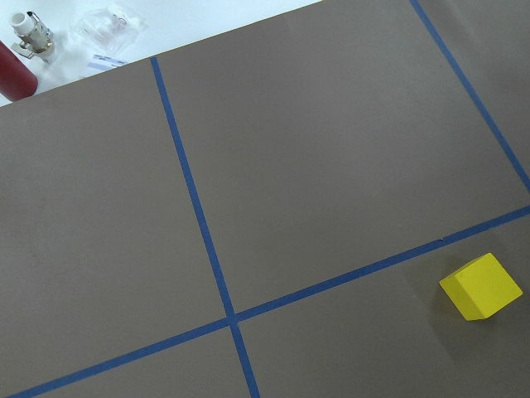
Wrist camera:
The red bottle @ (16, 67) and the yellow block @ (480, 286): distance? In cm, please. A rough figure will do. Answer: Roughly 72cm in a straight line.
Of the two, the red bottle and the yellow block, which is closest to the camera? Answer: The yellow block is the nearer one.
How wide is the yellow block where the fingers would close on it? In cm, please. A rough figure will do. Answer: 7cm or so.
